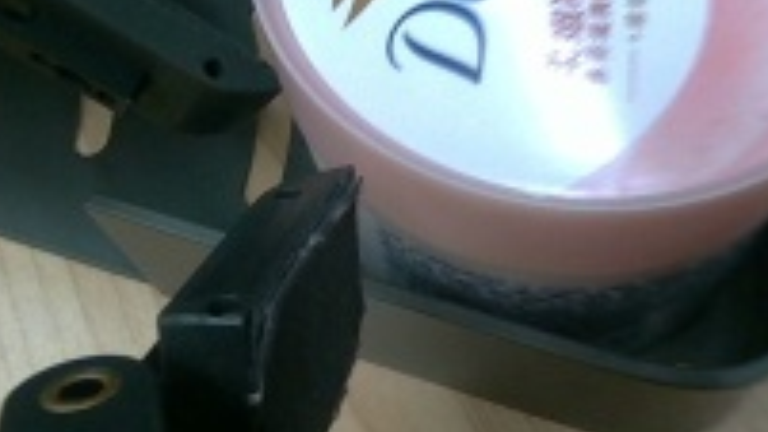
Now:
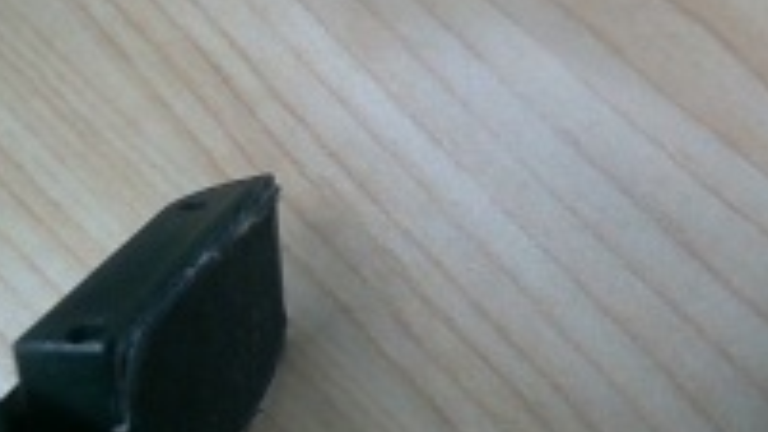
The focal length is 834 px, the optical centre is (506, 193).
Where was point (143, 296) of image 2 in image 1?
on the gripper
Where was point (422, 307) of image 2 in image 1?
out of view
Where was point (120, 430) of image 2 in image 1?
on the gripper
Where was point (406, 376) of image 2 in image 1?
out of view
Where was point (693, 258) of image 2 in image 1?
out of view
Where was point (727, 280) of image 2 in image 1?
out of view
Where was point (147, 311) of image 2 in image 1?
on the gripper
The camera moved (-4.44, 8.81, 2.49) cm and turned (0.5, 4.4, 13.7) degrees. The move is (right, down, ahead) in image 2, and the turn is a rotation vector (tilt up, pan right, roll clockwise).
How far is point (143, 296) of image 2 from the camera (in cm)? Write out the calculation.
Same point in image 1: it moves with the camera, so can't triangulate
Depth ≈ 6.3 cm
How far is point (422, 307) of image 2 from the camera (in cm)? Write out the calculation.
Same point in image 1: out of view, so can't triangulate
Depth ≈ 10.5 cm
